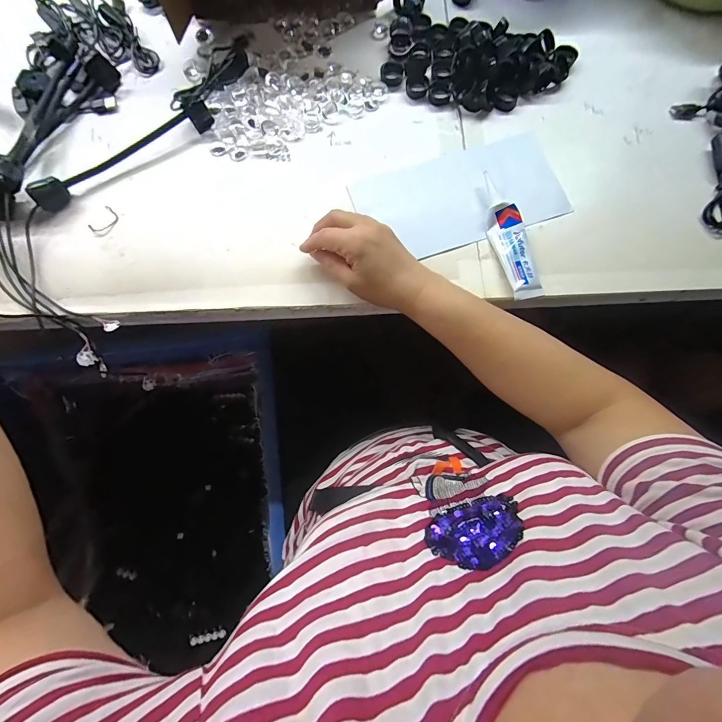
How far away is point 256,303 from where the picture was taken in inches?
14.47

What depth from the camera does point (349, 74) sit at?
424 millimetres

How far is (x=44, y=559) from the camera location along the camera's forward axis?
0.250m

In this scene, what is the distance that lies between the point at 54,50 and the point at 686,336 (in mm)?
942

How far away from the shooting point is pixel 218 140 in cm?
41.1

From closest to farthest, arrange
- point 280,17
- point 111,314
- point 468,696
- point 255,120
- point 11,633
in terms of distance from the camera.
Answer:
point 468,696 → point 11,633 → point 111,314 → point 255,120 → point 280,17

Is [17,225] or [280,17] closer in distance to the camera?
[17,225]

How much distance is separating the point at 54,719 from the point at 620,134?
27.03 inches

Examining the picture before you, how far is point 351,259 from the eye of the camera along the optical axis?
321 millimetres

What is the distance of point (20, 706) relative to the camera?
16.1 cm

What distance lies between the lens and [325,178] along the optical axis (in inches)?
15.72

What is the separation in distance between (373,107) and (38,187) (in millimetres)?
391

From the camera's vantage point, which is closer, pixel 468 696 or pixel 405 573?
pixel 468 696

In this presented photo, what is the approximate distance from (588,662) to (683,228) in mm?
451

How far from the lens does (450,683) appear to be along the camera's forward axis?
0.515 ft

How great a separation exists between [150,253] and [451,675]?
0.443 m

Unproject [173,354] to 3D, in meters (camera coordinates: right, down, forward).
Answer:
(-0.359, -0.012, 0.657)

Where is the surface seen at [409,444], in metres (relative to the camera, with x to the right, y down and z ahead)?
(0.055, 0.094, 0.387)

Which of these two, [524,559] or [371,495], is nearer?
[524,559]

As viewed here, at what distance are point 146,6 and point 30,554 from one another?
650 mm

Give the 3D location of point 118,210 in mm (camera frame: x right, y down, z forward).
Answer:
(-277, -172, 391)

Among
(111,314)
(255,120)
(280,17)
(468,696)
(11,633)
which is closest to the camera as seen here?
(468,696)

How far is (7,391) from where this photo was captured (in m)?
0.642
